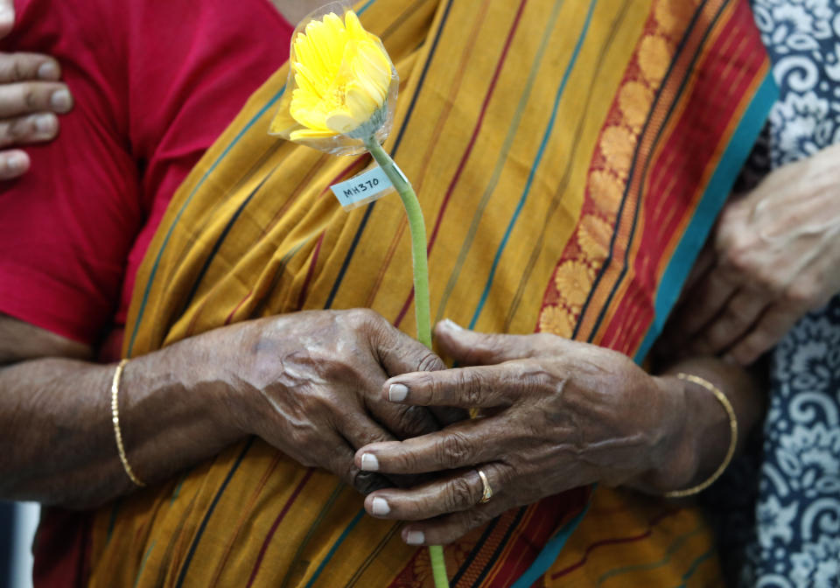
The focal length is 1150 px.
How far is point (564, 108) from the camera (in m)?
0.700
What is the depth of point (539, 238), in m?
0.683
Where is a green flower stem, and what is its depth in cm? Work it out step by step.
Position in the image: (416, 239)
Edges: (374, 137), (430, 347)
Apparent size = √((430 - 374)² + (347 - 137)²) = 217 px
True size ≈ 10.0 cm
Distance from the camera = focal length · true size / apparent size = 1150 · 10.0 / 217 = 53.0 cm
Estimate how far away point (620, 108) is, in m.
0.719
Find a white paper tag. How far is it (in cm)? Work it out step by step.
Position in the image: (362, 188)
Edges: (336, 197), (401, 172)
Apparent size = √((401 - 336)² + (197 - 172)²) = 70 px
True size ≈ 3.2 cm
Distance from the camera = focal length · true size / apparent size = 1150 · 3.2 / 70 = 52.6 cm
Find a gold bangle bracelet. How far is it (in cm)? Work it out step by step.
Position in the image: (117, 423)
Edges: (117, 364), (135, 485)
Apparent size = √((135 - 117)² + (485 - 364)²) = 122 px
True size ≈ 6.8 cm
Distance from the camera = focal length · true size / apparent size = 1150 · 6.8 / 122 = 64.1 cm
